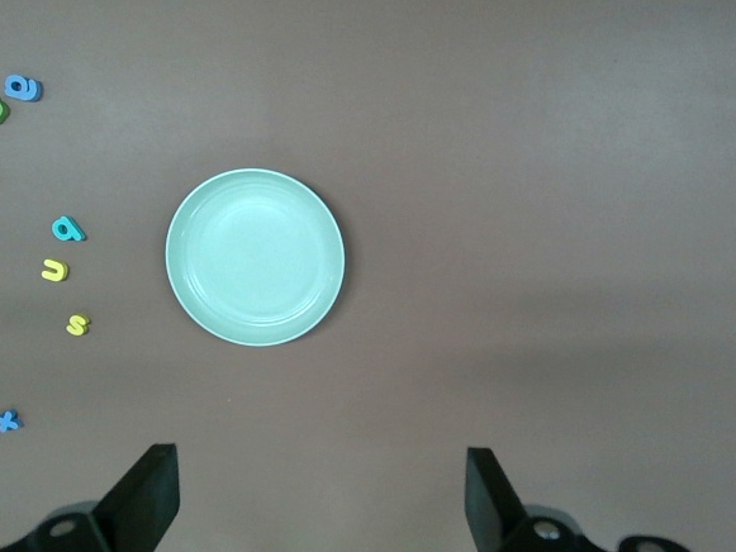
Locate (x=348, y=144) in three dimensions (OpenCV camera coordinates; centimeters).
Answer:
(-2.1, -14.5, 54.3)

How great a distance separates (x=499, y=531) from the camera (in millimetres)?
114

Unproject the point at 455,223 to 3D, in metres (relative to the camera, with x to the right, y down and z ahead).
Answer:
(0.099, -0.060, 0.560)

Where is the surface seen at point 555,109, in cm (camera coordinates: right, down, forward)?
(20.5, -18.2, 53.8)

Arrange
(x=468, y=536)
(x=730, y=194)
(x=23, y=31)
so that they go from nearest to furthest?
1. (x=23, y=31)
2. (x=730, y=194)
3. (x=468, y=536)

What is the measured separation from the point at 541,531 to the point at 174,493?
4.13 inches

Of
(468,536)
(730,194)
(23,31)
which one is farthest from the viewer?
(468,536)

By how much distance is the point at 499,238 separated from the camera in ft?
1.85

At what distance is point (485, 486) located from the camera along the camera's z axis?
124 mm

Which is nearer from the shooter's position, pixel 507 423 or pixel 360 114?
pixel 360 114

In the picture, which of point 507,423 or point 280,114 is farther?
point 507,423

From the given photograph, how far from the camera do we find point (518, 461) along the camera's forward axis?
616 mm

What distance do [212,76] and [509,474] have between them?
0.59 metres

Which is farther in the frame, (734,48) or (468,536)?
(468,536)

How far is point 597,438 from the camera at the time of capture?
0.61 metres

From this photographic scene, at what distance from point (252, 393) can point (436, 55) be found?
17.42 inches

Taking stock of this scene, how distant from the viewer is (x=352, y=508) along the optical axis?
0.63m

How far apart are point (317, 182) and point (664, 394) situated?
1.611 ft

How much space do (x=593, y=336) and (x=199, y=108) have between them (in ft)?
1.72

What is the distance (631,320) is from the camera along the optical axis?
0.58 m

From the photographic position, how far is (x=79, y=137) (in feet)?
1.77

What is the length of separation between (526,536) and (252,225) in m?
0.49

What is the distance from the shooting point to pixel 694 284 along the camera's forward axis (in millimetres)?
575
